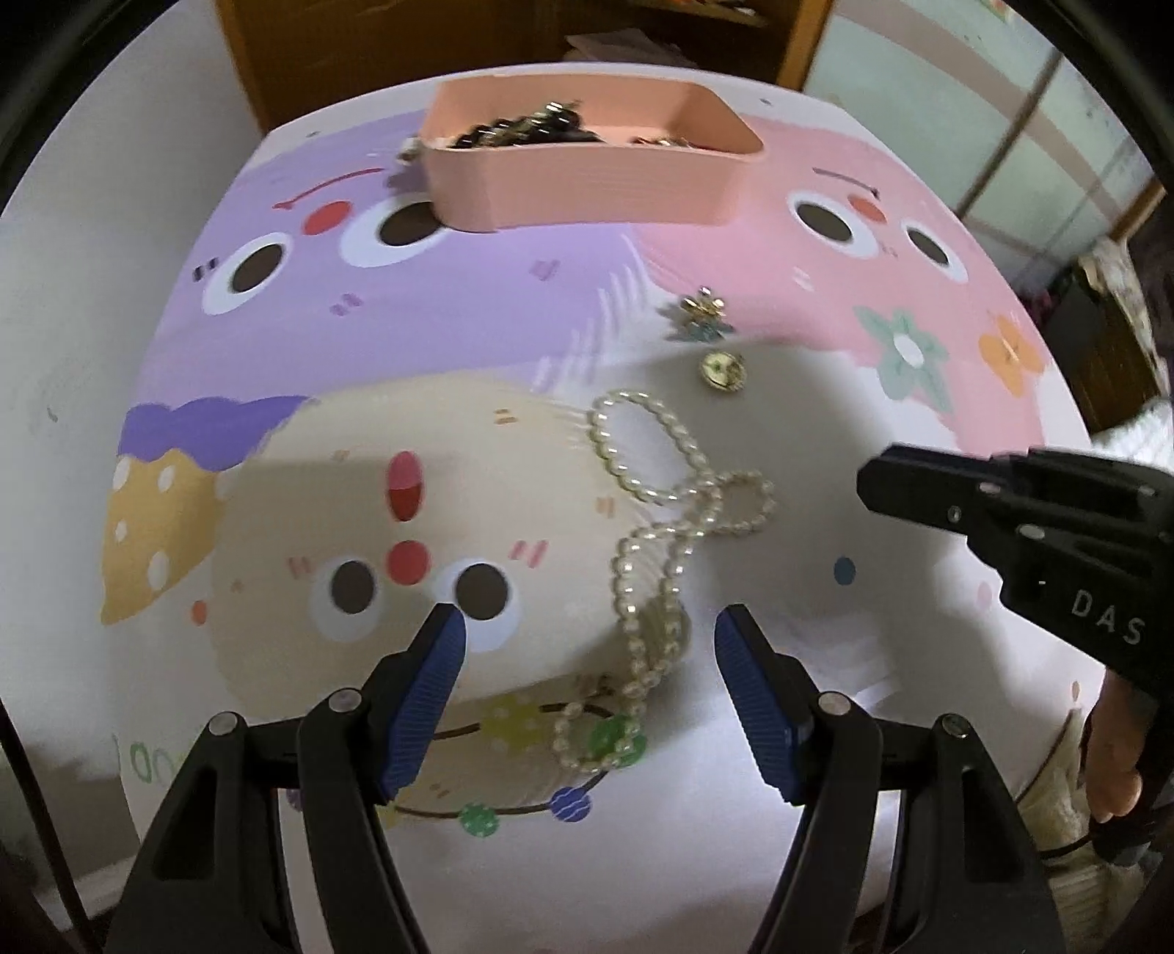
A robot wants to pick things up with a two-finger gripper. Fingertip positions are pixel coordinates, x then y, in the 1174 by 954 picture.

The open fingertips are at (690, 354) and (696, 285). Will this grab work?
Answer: Yes

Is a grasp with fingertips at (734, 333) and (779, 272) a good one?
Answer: No

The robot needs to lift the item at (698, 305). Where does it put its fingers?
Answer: [[695, 290], [700, 349]]

